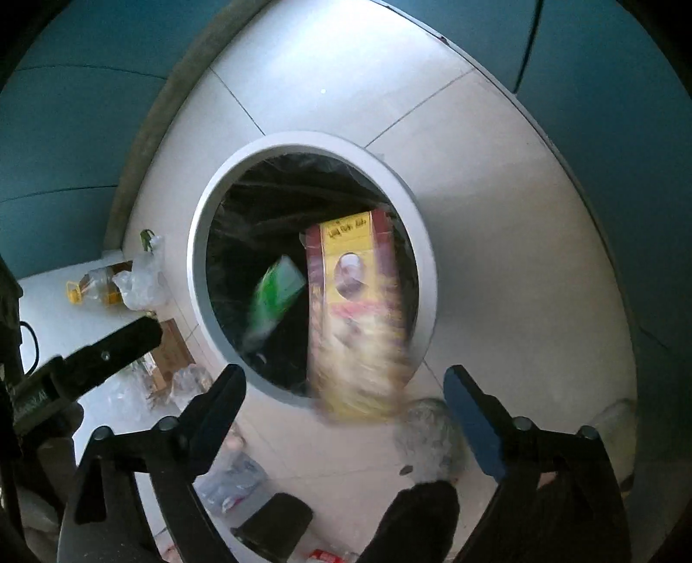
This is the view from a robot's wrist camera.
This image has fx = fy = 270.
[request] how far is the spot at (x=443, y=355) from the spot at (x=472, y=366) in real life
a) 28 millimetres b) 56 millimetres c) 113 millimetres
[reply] b
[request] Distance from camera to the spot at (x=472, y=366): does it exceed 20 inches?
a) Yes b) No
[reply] b
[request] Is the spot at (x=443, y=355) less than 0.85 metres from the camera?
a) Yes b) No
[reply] a
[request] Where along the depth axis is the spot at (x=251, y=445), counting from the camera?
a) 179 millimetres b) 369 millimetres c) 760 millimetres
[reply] c
